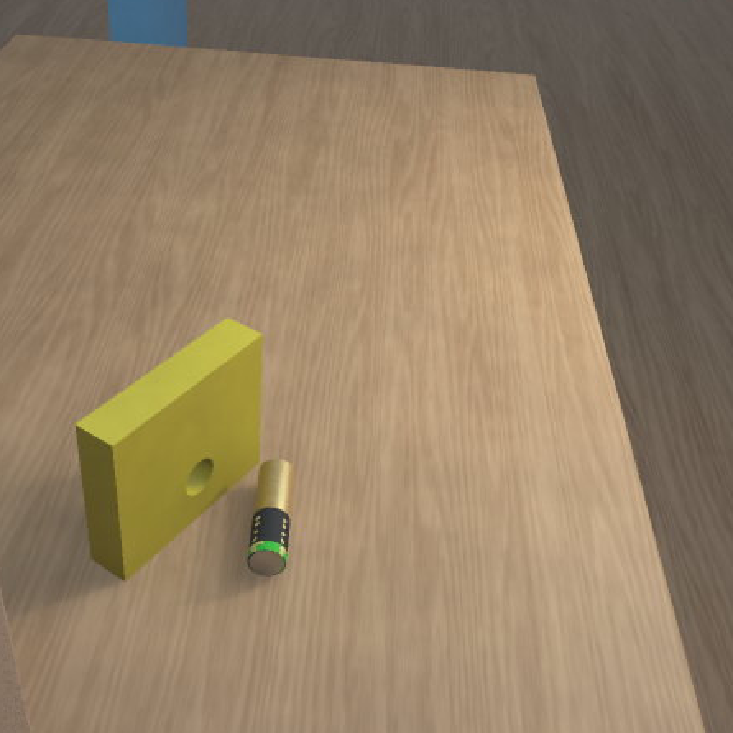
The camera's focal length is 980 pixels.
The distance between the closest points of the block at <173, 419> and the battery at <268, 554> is 10 millimeters.
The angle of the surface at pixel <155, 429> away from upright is 0°.
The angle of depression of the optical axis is 38°.
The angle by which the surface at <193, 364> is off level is 0°.
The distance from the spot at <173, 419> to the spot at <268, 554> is 89 millimeters.
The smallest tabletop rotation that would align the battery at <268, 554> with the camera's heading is 3°.
